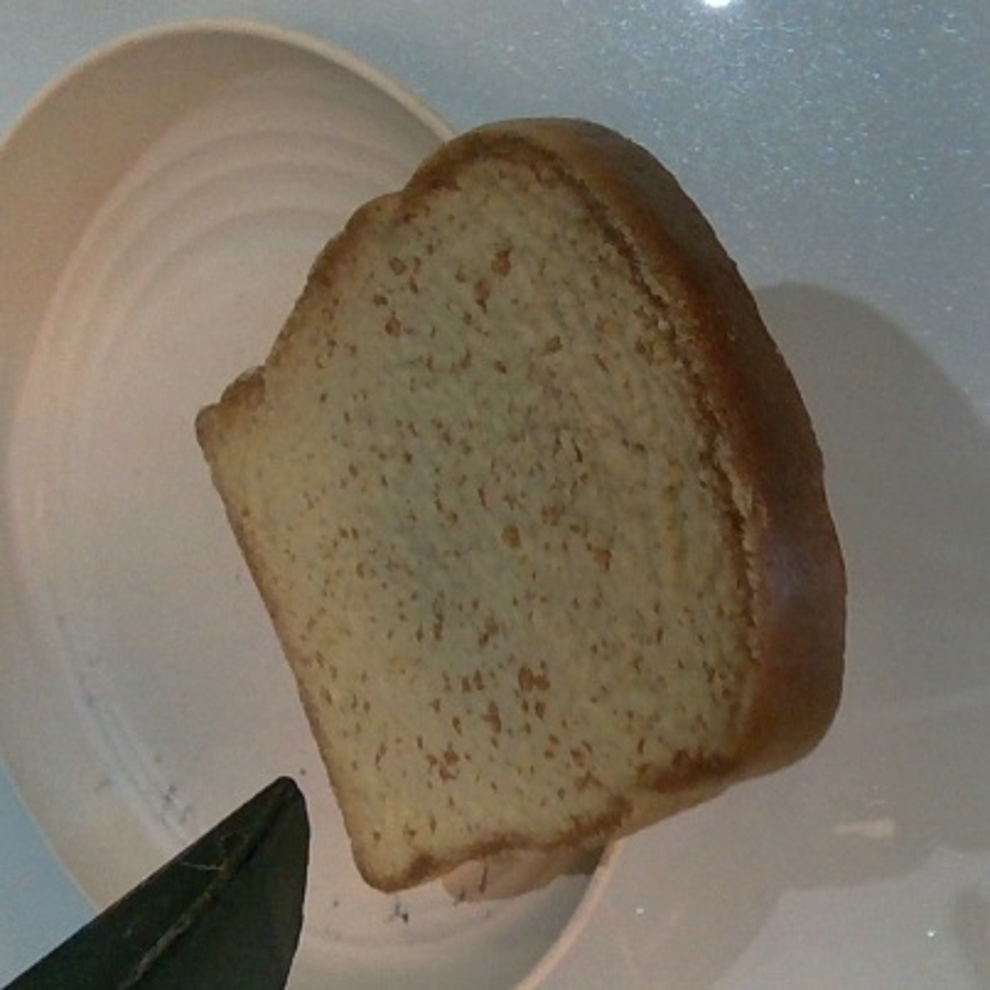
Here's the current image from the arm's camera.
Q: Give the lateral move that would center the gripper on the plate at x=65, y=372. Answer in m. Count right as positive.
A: -0.155
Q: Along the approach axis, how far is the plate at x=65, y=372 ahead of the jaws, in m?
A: 0.171
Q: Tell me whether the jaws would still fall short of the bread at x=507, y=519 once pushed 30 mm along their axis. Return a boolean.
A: true
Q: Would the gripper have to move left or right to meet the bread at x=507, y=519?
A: left
